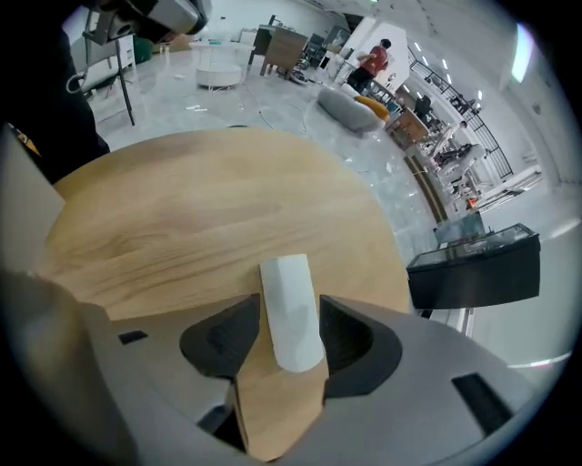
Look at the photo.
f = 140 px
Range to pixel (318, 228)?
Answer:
177 mm.
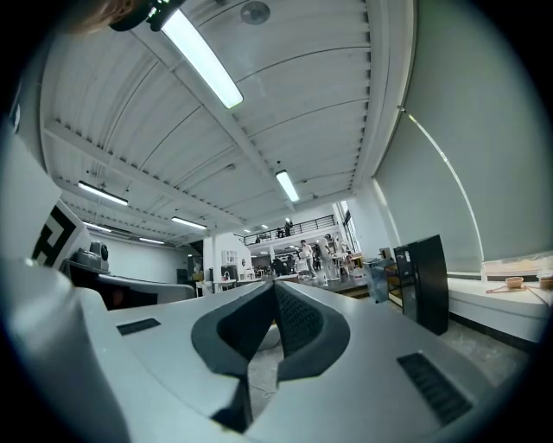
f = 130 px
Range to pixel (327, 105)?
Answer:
1311 mm.
